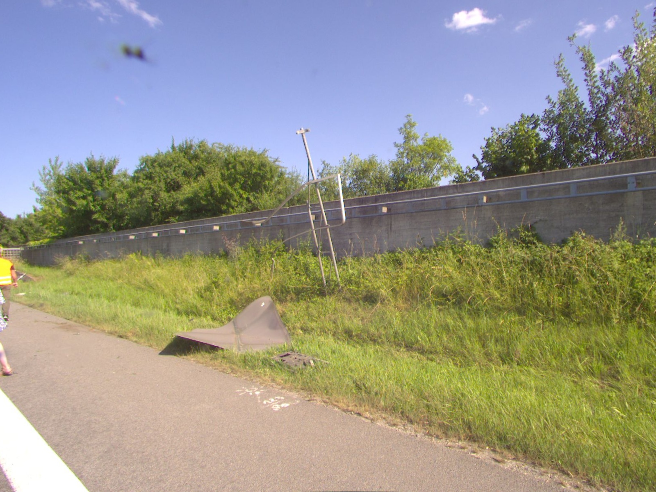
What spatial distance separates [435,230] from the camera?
8.96 metres

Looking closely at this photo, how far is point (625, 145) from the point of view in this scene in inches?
358

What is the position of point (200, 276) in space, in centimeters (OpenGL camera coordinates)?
(-406, -94, -1309)

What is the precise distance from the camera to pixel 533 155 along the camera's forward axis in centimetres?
864

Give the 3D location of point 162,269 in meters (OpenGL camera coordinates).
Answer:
(-6.20, -0.84, -15.48)

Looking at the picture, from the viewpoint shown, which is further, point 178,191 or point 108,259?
point 108,259

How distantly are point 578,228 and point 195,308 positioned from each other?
9121mm

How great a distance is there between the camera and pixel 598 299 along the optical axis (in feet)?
18.8

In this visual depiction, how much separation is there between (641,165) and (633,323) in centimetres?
273

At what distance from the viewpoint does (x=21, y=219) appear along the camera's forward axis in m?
41.9

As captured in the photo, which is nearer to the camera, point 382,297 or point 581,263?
point 581,263

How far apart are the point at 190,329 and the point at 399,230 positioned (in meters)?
5.25

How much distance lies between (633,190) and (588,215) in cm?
82

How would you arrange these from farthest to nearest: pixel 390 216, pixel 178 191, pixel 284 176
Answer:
pixel 178 191, pixel 284 176, pixel 390 216

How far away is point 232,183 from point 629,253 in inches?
550

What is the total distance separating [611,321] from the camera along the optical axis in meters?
5.45

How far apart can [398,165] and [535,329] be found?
24.8 feet

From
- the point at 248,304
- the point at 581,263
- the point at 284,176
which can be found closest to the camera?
the point at 581,263

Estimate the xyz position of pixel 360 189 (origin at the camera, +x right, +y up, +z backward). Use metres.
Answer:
(1.02, 1.68, -12.36)

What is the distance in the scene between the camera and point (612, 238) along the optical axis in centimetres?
662

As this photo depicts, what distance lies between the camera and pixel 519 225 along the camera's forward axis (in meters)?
7.69

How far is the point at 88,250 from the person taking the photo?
2505cm

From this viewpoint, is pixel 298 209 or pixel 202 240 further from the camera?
pixel 202 240
